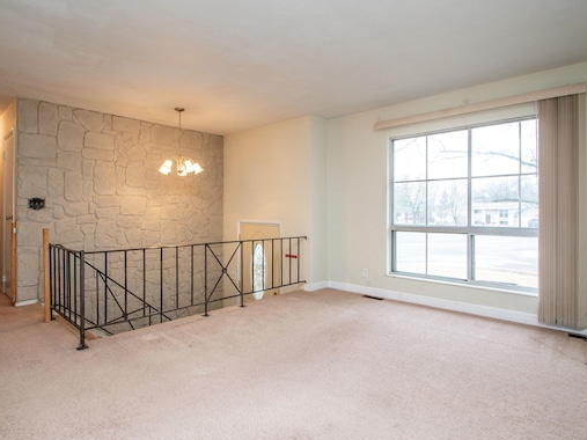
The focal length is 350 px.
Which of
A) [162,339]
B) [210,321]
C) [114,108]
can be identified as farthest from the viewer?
[114,108]

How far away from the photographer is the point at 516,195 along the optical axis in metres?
3.88

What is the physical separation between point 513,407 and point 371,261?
2.74 metres

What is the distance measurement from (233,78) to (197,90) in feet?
1.85

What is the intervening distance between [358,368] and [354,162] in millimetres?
3083

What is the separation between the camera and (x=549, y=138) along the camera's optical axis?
3571 mm

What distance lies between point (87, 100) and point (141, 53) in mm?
1678

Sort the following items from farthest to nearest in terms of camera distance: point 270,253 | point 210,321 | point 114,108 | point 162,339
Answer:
point 270,253
point 114,108
point 210,321
point 162,339

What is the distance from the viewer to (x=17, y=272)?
3.92m

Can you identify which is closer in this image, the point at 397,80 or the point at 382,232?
the point at 397,80

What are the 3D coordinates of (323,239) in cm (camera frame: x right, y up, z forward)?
(43, -28, 524)

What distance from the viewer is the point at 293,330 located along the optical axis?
11.1ft

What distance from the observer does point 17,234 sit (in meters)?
3.94

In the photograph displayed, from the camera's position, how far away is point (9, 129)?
422 cm

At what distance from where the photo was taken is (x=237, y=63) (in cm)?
320

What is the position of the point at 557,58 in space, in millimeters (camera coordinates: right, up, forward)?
(2351, 1446, 3345)

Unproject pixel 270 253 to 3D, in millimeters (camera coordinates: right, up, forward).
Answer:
(-369, -512, 5434)

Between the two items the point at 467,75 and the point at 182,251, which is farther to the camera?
the point at 182,251

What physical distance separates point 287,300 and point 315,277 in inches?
29.3

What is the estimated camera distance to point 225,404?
6.73 feet

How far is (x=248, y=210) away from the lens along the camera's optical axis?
583cm

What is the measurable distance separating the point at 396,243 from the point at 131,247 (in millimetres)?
3715

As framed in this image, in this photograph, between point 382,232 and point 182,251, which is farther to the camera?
point 182,251
